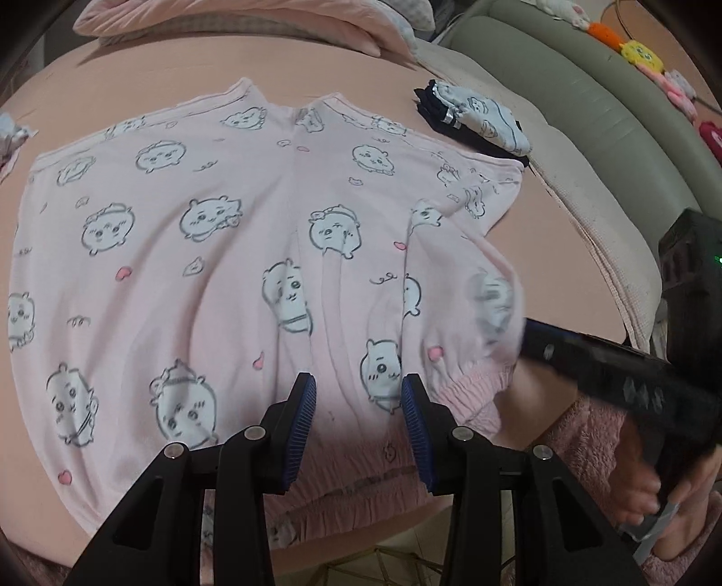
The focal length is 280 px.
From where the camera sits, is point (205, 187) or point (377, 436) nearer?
point (377, 436)

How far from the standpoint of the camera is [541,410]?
0.190 metres

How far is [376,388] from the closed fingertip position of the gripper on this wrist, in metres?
0.014

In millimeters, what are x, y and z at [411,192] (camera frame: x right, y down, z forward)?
(46, -95, 224)

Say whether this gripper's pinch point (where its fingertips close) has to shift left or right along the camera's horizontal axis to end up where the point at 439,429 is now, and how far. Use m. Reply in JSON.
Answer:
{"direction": "right", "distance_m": 0.027}

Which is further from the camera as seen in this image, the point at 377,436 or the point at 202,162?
the point at 202,162

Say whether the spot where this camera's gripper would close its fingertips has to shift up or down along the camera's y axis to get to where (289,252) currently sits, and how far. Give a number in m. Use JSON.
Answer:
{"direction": "up", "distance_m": 0.064}

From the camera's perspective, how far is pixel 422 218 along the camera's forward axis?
0.200 m

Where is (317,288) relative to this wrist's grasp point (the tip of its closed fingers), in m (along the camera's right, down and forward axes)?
(-0.023, -0.042, 0.021)

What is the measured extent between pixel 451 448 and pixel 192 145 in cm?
26.0

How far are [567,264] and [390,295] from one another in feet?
1.102

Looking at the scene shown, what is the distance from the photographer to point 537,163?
0.450 m

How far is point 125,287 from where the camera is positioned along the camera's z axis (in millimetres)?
110

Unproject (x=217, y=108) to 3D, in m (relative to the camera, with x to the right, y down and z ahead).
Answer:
(-0.144, -0.197, 0.203)

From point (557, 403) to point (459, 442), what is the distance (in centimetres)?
20.8

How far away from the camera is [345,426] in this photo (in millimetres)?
125

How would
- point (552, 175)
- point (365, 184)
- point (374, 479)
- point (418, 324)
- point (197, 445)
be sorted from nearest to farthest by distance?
point (197, 445) → point (374, 479) → point (418, 324) → point (365, 184) → point (552, 175)

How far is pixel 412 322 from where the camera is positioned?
153 mm

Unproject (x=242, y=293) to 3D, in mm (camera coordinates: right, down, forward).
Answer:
(-61, -4, 136)

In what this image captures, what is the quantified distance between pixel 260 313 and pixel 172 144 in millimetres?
176

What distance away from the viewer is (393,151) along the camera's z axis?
0.836 feet

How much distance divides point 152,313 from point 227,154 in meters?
0.138

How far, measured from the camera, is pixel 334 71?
13.94 inches

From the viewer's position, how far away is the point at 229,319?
0.417ft

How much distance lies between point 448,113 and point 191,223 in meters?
0.360

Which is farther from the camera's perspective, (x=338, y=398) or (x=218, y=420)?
(x=338, y=398)

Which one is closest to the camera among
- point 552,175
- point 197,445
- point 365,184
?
point 197,445
